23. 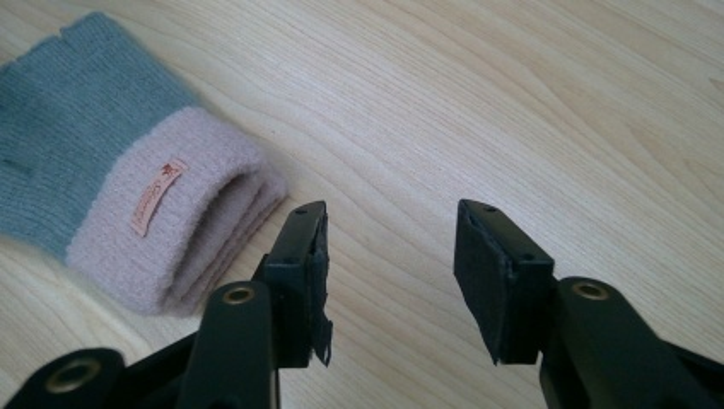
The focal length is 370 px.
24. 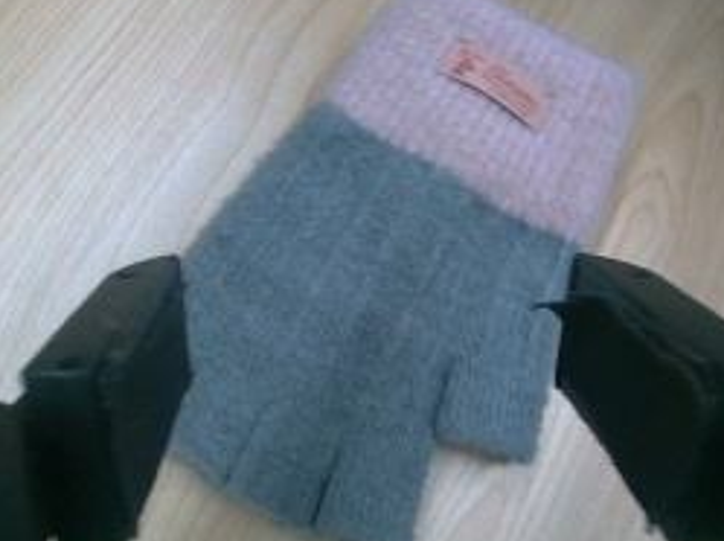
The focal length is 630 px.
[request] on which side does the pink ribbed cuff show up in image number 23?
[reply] left
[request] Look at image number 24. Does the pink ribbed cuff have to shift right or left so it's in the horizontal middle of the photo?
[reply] left
